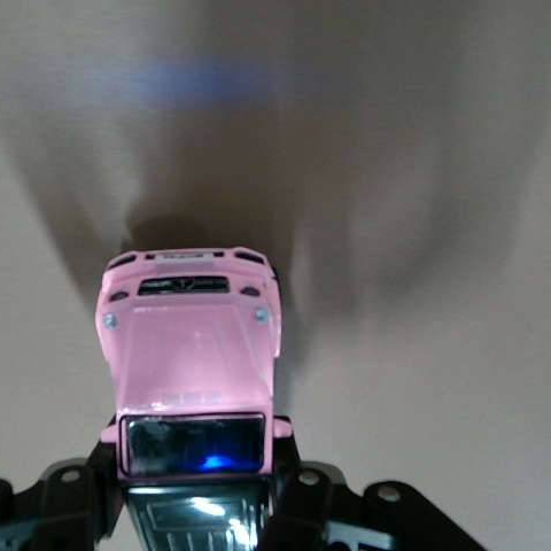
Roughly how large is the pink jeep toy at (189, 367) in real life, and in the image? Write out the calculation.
Actual size: about 6.5 cm
Edge pixels: (185, 249), (194, 479)
Size in pixels = sqrt((194 - 185)^2 + (479 - 249)^2) = 230 px
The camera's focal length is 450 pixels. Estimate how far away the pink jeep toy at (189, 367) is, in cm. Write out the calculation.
Distance from the camera = focal length * actual size / size in pixels = 450 * 6.5 / 230 = 12.7 cm
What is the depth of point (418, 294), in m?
0.149
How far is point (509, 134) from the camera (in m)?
0.116
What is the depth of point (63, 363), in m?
0.169
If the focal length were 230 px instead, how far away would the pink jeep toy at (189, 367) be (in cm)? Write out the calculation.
Distance from the camera = focal length * actual size / size in pixels = 230 * 6.5 / 230 = 6.5 cm
